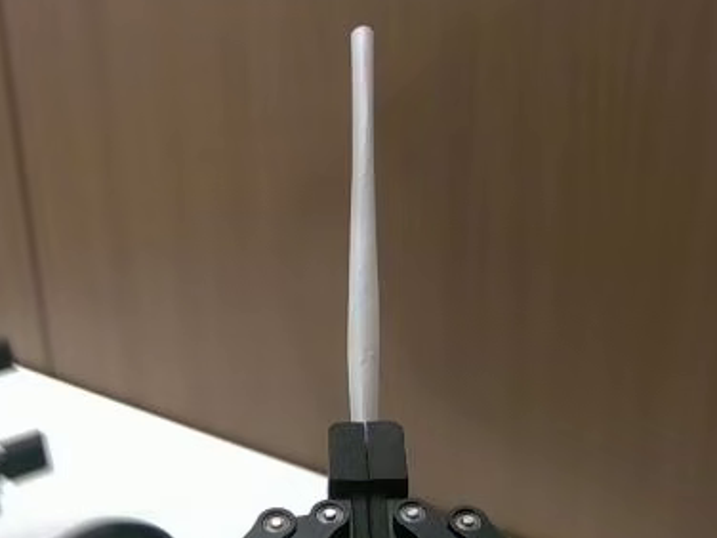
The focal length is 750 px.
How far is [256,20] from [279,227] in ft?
0.459

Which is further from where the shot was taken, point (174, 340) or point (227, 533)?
point (174, 340)

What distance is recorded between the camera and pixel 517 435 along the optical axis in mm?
468

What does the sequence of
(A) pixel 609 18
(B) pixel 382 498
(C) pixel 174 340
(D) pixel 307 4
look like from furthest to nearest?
1. (C) pixel 174 340
2. (D) pixel 307 4
3. (A) pixel 609 18
4. (B) pixel 382 498

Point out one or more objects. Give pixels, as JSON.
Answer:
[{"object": "straw", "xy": [363, 229]}]

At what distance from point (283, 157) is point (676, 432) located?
0.291m

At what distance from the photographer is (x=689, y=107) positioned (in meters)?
0.364

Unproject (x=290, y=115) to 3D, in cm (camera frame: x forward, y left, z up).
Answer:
(49.1, 4.5, 10.1)

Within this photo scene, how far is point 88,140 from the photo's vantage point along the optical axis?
2.007ft

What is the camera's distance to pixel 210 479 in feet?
1.823

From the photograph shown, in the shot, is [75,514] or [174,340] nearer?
[75,514]

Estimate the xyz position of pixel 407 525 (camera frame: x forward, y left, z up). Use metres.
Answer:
(0.145, -0.009, -0.050)

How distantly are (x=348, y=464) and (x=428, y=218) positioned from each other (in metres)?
0.310

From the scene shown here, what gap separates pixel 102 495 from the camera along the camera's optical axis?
1.774ft

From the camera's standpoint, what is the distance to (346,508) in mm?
148

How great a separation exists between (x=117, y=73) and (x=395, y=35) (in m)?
0.250

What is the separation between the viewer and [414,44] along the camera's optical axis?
0.431 metres

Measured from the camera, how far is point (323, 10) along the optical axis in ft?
1.497
